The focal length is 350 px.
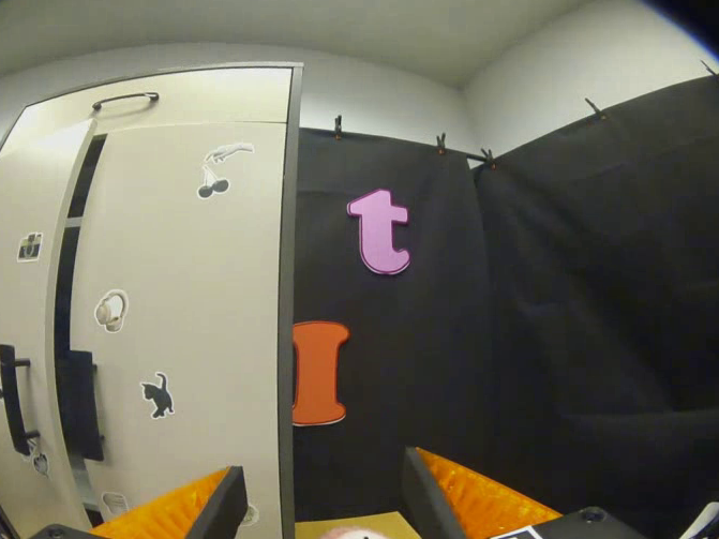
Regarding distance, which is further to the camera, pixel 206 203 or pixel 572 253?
pixel 572 253

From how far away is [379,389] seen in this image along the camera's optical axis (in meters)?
0.900

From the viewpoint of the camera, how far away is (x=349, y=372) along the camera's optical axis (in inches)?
35.02

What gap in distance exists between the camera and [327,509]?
76.0cm

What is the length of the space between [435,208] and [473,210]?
0.150m

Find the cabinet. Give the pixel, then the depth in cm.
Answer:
(184, 350), 34.1 cm

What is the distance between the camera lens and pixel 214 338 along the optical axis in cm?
35.6

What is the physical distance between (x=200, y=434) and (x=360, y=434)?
0.640 m

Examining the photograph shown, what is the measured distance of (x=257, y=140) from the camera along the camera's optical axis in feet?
1.454

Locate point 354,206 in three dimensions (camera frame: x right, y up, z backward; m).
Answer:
(-0.013, 0.221, -1.039)

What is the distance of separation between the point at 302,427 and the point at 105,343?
64.6 centimetres

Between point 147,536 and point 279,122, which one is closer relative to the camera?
point 147,536

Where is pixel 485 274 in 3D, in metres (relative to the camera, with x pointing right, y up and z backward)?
(0.426, -0.010, -1.100)

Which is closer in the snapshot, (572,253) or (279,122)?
(279,122)

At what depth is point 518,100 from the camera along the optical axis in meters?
1.871

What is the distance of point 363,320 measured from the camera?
0.942m

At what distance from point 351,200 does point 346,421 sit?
2.424 feet

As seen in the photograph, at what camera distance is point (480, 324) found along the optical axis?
1.047m
